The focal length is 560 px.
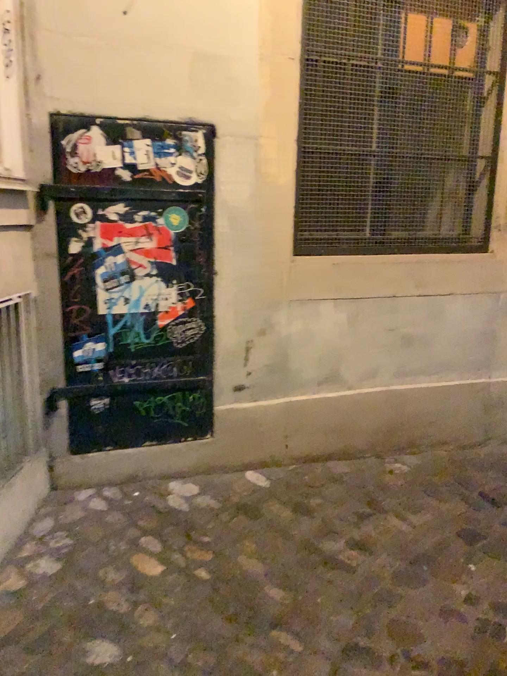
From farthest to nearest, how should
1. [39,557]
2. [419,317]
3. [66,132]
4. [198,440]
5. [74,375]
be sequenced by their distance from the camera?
1. [419,317]
2. [198,440]
3. [74,375]
4. [66,132]
5. [39,557]

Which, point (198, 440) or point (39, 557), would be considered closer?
point (39, 557)

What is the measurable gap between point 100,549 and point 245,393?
848mm

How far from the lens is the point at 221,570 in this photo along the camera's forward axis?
71.3 inches

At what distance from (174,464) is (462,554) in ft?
3.78

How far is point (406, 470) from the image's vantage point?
253cm

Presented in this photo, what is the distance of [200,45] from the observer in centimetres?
204

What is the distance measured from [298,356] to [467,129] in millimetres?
1391

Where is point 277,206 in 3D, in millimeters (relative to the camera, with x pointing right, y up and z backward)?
(100, 503, -2260)

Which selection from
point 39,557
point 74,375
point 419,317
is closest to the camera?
point 39,557

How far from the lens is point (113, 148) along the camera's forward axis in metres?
2.01

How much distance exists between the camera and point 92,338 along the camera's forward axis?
83.8 inches

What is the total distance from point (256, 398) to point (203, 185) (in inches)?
36.1

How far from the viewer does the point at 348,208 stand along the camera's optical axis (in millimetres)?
2523

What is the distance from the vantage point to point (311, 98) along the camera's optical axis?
2285 millimetres

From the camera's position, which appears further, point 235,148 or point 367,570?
point 235,148

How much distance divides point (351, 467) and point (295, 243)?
1026mm

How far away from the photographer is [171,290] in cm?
219

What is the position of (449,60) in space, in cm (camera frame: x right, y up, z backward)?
(91, 126, -260)

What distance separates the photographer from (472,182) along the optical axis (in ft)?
9.03

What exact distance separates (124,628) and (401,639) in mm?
773

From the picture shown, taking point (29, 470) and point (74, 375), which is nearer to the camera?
point (29, 470)

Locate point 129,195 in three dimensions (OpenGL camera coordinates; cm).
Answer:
(-45, 50, -206)
